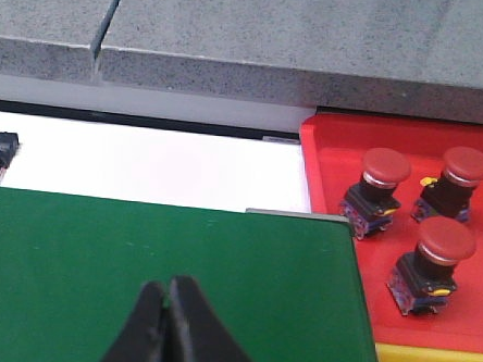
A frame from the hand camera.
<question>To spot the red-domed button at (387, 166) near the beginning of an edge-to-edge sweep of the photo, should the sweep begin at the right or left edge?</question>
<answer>right</answer>
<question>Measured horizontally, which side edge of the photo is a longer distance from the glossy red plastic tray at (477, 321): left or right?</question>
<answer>left</answer>
